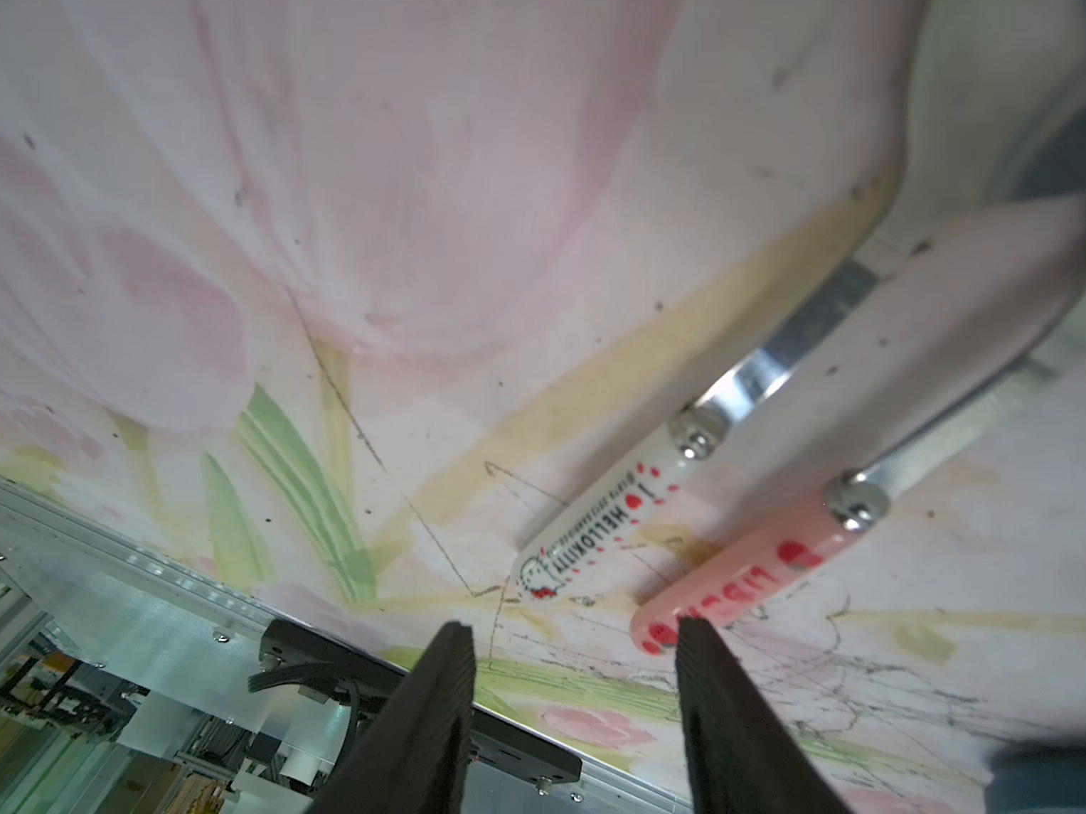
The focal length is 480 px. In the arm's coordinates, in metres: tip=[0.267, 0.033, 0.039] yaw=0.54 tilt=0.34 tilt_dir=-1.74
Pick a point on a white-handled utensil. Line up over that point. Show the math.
White-handled utensil: at (597, 546)
Spot straight below the gripper: (595, 558)
Gap right in the picture ≈ 0.000 m
Gap up in the picture ≈ 0.004 m
Picture right, in the arm's axes = (cos(yaw), sin(yaw)) = (cos(0.54), sin(0.54)) = (0.858, 0.514)
Picture up, in the arm's axes = (-sin(yaw), cos(yaw)) = (-0.514, 0.858)
Move = gap right · picture right + gap up · picture up = 0.000 · (0.858, 0.514) + 0.004 · (-0.514, 0.858) = (-0.002, 0.003) m
New position = tip + move = (0.267, 0.033) + (-0.002, 0.003) = (0.265, 0.036) m
Length of the move = √((-0.002)² + 0.003²) = 0.004 m
Lined up before moving (within 0.02 m)? 0.004 < 0.02, so yes
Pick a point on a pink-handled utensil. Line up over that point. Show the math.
Pink-handled utensil: at (749, 581)
Spot straight below the gripper: (595, 558)
Gap right in the picture ≈ 0.032 m
Gap up in the picture ≈ 0.007 m, after correcting for the viewing angle (in raw pixels, the point is below the landing spot)
Picture right, in the arm's axes = (cos(yaw), sin(yaw)) = (cos(0.54), sin(0.54)) = (0.858, 0.514)
Picture up, in the arm's axes = (-sin(yaw), cos(yaw)) = (-0.514, 0.858)
Move = gap right · picture right + gap up · picture up = 0.032 · (0.858, 0.514) + 0.007 · (-0.514, 0.858) = (0.024, 0.022) m
New position = tip + move = (0.267, 0.033) + (0.024, 0.022) = (0.291, 0.055) m
Length of the move = √(0.024² + 0.022²) = 0.033 m
Lined up before moving (within 0.02 m)? 0.033 ≥ 0.02, so no
